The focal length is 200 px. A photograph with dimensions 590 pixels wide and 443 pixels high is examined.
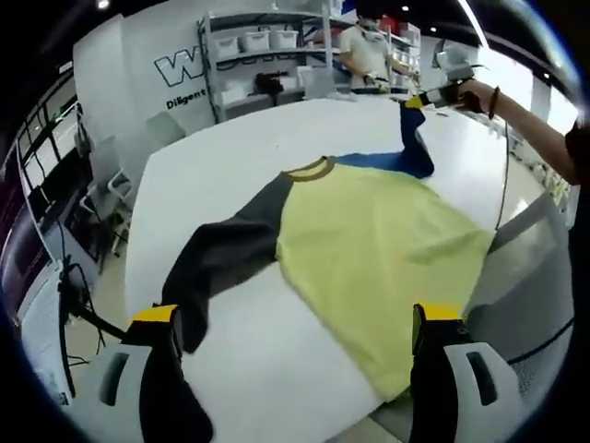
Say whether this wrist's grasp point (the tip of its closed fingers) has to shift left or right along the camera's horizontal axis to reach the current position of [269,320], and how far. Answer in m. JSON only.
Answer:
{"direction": "left", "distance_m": 0.035}

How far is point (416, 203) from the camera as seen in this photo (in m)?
0.35

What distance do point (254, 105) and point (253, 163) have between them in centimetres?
185.6

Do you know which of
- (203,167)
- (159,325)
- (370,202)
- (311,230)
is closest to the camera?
(159,325)

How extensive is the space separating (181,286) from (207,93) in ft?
8.67

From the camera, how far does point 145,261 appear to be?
11.29 inches

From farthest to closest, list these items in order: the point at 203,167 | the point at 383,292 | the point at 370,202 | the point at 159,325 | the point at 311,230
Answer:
the point at 203,167
the point at 370,202
the point at 311,230
the point at 383,292
the point at 159,325

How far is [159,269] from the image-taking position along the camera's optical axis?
0.898ft

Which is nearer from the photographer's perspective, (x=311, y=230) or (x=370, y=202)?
(x=311, y=230)

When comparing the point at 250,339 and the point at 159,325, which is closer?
the point at 159,325

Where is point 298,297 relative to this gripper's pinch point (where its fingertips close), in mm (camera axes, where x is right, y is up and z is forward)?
(1, -48, 115)

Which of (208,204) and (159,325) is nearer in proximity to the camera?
(159,325)

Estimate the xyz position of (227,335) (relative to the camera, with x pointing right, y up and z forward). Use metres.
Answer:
(-0.091, -0.142, 0.203)

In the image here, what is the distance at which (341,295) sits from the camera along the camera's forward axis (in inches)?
9.15

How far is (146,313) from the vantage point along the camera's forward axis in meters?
0.07

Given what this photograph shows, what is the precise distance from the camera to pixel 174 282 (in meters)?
0.24

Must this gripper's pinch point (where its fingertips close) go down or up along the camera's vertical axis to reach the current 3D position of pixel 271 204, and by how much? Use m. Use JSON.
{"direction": "up", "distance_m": 0.083}

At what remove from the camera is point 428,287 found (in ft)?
0.73

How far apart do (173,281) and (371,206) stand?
36.2 centimetres

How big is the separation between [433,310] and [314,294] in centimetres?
17.4

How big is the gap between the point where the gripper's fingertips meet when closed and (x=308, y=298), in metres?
0.12

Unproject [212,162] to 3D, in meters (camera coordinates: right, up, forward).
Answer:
(-0.271, 0.182, 0.548)

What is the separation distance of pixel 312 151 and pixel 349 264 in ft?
1.24

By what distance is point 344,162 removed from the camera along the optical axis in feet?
1.53

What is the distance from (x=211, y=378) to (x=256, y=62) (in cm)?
282.7

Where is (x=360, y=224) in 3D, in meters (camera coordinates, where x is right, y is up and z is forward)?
(0.103, -0.005, 0.317)

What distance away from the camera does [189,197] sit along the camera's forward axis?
418 millimetres
